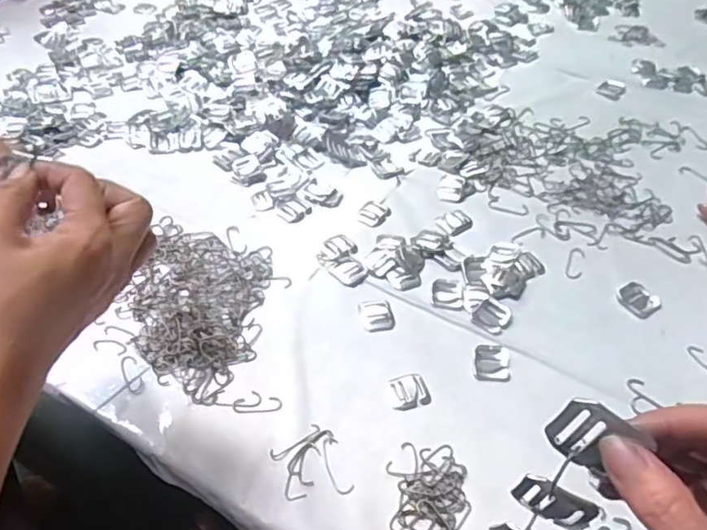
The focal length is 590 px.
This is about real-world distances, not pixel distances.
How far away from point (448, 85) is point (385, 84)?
0.296ft

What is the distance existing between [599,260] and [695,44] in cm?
51.5

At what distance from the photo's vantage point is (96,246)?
27.2 centimetres

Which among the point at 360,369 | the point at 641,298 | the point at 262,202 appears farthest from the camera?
the point at 262,202

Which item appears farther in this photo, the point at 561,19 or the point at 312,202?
the point at 561,19

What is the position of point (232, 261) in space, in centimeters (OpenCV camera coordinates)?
(-12.9, -0.1, 61.4)

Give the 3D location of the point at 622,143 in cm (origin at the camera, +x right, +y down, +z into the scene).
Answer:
(32.7, -14.3, 78.5)

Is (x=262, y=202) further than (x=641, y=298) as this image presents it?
Yes

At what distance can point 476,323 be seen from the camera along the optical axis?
1.853 ft

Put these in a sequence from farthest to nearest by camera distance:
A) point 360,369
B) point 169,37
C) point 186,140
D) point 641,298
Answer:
point 169,37 → point 186,140 → point 641,298 → point 360,369

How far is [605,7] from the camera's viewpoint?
3.424 ft

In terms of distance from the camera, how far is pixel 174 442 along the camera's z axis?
46.7 cm

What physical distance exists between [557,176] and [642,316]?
21.4 cm

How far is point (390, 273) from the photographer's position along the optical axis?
60.8 cm

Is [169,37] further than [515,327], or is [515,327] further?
[169,37]

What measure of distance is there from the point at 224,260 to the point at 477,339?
0.880 ft

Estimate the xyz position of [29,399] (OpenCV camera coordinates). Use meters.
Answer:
(-0.153, 0.063, 0.258)

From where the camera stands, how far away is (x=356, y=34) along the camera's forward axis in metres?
0.89

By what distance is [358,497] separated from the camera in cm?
43.9

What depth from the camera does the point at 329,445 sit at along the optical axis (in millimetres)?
468

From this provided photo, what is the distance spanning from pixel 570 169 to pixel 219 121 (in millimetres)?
437

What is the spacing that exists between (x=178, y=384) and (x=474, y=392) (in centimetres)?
26.0

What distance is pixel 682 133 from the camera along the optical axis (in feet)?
2.64
